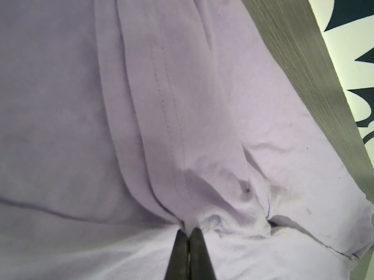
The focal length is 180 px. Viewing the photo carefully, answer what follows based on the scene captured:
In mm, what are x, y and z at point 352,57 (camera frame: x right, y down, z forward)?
(240, -113, 256)

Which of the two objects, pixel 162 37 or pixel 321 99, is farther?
pixel 321 99

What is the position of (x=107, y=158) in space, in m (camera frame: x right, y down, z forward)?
(-0.044, 0.010, 0.098)

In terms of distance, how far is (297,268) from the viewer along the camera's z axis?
0.24 meters

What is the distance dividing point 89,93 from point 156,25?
0.05 metres

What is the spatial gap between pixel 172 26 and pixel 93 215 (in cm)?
10.9

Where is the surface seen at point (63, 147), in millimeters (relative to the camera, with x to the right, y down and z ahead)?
(-60, 3, 86)

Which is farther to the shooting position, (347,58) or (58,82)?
(347,58)

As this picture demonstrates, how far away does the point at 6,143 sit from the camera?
7.6cm

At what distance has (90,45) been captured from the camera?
3.44 inches

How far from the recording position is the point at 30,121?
0.259 ft

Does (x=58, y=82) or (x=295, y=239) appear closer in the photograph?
(x=58, y=82)

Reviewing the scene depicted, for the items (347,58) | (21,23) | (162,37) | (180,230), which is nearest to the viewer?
(21,23)

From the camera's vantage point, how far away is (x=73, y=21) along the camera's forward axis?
0.272 ft

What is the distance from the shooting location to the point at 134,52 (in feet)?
0.31

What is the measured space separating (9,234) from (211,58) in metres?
0.14

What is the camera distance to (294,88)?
0.18 meters

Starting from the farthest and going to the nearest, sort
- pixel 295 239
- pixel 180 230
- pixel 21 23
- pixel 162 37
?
pixel 295 239 > pixel 180 230 > pixel 162 37 > pixel 21 23

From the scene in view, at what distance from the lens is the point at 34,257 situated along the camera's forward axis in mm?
85

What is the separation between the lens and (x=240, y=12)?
13.0 cm

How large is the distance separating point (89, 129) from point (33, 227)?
5.0cm

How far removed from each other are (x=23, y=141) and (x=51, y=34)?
0.154 ft

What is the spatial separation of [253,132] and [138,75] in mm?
105
